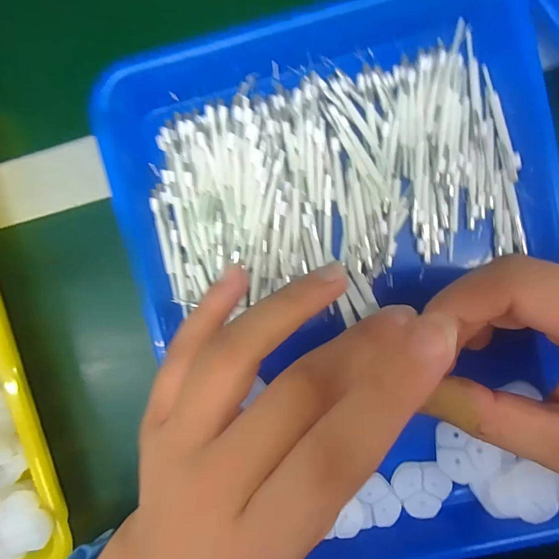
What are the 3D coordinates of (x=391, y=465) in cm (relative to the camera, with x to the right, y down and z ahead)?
(7.5, 12.2, 22.4)

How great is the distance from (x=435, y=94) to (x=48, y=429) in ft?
1.107

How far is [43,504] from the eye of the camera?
23.5 cm

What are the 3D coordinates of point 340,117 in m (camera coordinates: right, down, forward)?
(0.038, -0.097, 0.218)

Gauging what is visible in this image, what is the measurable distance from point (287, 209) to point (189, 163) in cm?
6.6

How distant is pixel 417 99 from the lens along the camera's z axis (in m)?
0.213

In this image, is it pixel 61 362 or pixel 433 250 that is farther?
pixel 61 362

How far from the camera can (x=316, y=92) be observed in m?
0.220

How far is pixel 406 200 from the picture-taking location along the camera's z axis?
0.721 feet

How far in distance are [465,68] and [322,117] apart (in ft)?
0.298

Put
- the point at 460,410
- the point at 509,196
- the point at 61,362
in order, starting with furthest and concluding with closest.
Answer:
the point at 61,362 > the point at 509,196 > the point at 460,410

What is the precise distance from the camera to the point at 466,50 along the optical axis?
212mm

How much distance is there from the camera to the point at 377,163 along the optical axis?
0.216m

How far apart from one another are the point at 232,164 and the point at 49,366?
0.629 feet

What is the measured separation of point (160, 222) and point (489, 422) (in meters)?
0.206

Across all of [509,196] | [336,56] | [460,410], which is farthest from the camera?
[336,56]

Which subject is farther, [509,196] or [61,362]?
[61,362]

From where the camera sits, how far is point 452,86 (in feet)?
0.682

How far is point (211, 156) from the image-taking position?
22.0 cm

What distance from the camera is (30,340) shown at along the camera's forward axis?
0.875 feet

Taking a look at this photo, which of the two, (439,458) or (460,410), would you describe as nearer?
(460,410)

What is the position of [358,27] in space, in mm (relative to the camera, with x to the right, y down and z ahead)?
(51, -155, 226)

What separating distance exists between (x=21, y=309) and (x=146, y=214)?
118mm
